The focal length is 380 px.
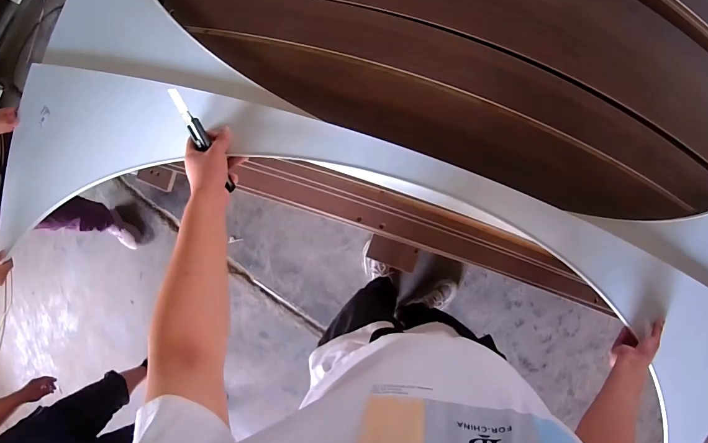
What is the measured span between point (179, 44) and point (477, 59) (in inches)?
20.86

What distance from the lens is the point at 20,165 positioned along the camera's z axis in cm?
65.8

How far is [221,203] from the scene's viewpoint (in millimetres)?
536

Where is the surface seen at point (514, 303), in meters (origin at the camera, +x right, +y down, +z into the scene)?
(0.679, 0.334, 1.477)

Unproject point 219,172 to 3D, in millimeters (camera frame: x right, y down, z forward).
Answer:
(-205, -76, 555)

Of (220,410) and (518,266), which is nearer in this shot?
(220,410)

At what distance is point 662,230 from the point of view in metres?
0.56

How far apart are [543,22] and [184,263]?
68.1 centimetres

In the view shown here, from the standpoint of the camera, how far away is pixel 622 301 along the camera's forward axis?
0.57 m

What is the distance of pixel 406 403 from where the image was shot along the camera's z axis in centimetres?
27.9

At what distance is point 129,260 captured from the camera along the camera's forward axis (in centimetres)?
152.7

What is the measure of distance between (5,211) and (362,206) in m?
0.91

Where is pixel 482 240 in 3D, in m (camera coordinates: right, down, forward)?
(0.226, 0.031, 0.644)

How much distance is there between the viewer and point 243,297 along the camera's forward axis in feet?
4.89

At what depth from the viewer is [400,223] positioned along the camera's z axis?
694 mm

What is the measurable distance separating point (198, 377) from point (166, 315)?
0.300ft

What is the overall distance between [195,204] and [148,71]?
0.32m

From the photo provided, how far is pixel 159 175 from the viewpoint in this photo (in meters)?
0.84

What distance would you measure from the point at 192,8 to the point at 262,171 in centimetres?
37.9

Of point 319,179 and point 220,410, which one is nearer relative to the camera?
point 220,410
